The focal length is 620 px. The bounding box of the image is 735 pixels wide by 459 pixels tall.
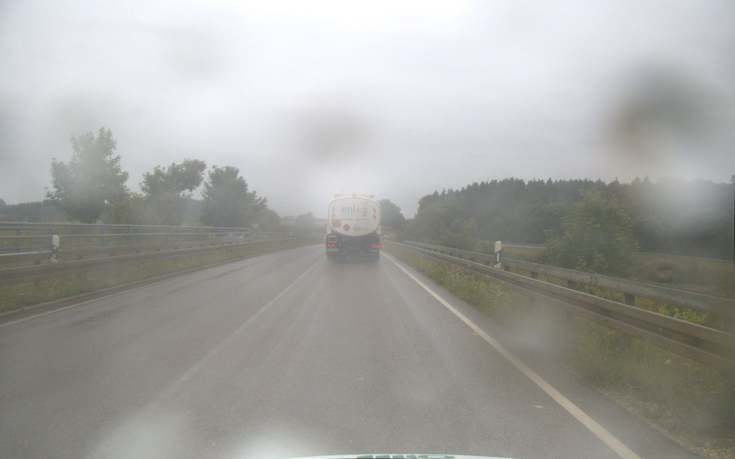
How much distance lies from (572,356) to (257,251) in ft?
100

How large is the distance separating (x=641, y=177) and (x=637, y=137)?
1.21 ft

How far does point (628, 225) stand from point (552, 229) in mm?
2843

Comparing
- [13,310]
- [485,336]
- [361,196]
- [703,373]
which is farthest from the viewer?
[361,196]

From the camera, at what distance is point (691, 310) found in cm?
587

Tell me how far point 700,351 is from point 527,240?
7.73 m

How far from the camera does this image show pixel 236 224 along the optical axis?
2401 inches

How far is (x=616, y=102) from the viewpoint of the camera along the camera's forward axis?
6137mm

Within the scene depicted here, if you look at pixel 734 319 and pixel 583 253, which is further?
pixel 583 253

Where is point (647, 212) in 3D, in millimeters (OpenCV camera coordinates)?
(2628, -123, 5927)

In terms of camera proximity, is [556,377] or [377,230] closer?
[556,377]

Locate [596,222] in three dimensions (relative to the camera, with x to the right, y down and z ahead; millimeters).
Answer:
(8071, -116, 22306)

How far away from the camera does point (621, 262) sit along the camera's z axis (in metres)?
21.6

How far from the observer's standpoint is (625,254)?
71.8 ft

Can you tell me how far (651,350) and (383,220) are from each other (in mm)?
20403

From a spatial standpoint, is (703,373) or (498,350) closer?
(703,373)

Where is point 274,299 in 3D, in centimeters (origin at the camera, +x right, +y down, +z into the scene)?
(-211, 150, 1319)

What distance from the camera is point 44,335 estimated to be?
41.9 feet

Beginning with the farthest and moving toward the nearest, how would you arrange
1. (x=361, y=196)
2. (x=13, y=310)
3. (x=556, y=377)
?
(x=361, y=196)
(x=13, y=310)
(x=556, y=377)

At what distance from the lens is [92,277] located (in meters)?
14.4

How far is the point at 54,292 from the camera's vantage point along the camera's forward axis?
12116 millimetres

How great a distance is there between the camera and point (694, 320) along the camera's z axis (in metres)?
5.70

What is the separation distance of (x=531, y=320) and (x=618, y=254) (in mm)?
12480
